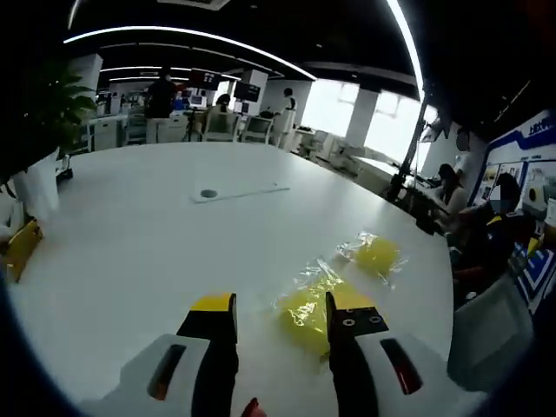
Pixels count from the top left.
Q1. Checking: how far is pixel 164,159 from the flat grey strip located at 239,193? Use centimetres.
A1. Somewhere around 35.0 centimetres.

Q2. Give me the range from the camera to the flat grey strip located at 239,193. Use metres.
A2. It's roughly 0.446 metres from the lens.

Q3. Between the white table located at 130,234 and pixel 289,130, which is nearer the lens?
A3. The white table located at 130,234, by the look of it.

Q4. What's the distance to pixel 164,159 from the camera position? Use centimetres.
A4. 53.9 centimetres from the camera.

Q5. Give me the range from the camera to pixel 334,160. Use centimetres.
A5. Looks like 486.1 centimetres.

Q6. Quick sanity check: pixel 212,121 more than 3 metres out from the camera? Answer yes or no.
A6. no

